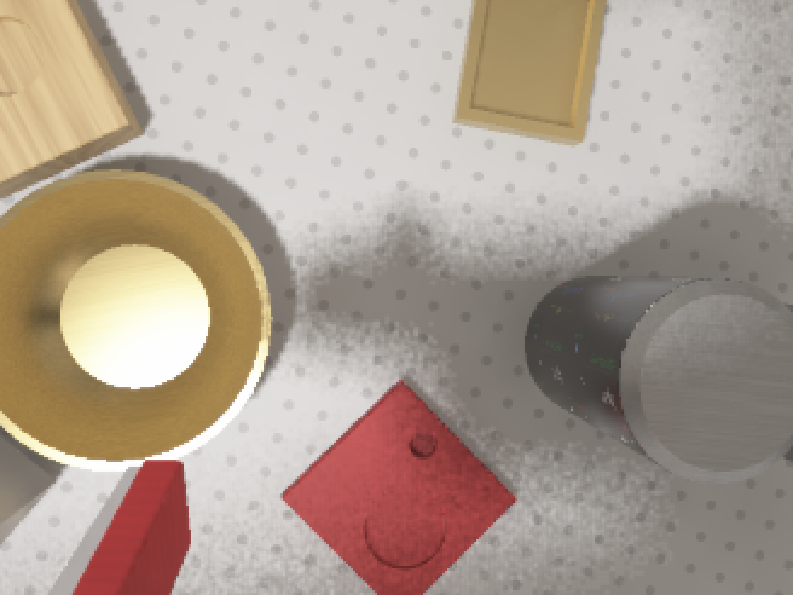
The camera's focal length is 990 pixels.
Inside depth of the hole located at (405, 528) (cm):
0.4
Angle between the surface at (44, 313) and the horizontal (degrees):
40
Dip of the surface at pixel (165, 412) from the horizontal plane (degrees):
50
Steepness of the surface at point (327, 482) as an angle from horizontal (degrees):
0
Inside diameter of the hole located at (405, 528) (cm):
3.0
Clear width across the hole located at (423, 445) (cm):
1.0
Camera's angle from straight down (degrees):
4
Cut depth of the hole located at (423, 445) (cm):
0.7
